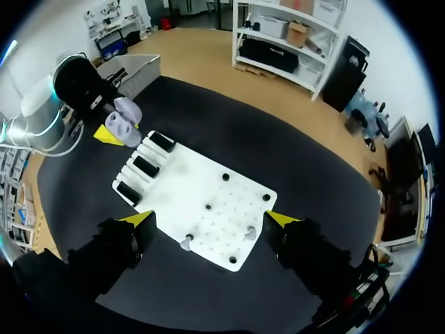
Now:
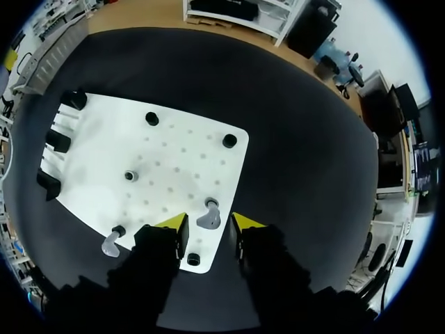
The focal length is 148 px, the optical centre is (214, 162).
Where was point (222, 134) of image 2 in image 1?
[263, 193]
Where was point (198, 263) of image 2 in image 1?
[235, 262]
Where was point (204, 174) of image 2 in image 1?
[249, 213]
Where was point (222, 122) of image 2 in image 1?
[264, 186]
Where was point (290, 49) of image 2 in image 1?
[325, 103]
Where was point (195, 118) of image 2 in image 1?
[249, 181]
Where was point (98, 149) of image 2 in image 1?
[184, 185]
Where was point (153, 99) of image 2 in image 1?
[224, 162]
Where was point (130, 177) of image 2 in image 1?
[208, 208]
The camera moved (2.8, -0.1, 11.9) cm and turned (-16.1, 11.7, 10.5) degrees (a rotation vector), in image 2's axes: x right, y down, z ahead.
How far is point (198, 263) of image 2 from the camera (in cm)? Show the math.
Same point in image 1: (235, 262)
Lens distortion: too large to triangulate
Depth by eye ≈ 11.4 cm
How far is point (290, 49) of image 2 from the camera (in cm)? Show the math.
Same point in image 1: (325, 103)
Lens distortion: too large to triangulate
Depth by eye ≈ 122.2 cm
